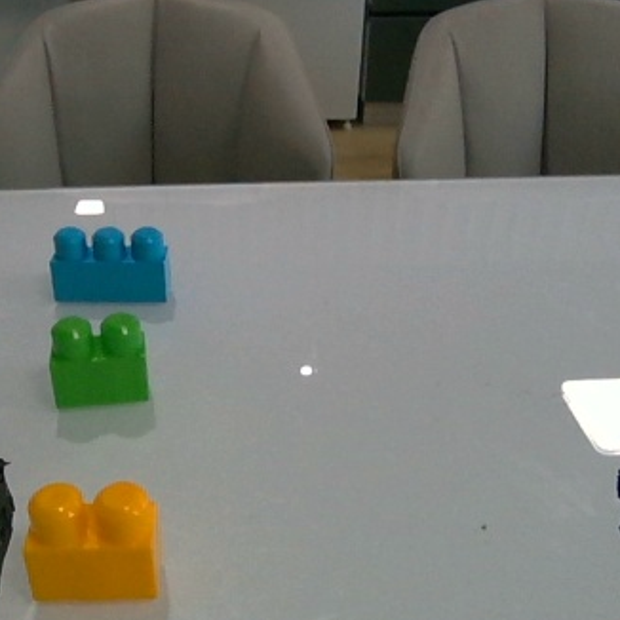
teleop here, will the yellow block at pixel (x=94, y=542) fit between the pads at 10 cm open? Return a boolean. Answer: true
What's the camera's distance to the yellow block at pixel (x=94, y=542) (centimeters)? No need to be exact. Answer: 37 cm
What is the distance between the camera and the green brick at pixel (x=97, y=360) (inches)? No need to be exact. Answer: 20 in
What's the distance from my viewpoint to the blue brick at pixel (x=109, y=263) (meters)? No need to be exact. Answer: 0.62 m
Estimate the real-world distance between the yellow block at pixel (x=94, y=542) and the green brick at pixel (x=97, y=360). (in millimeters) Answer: 155 mm
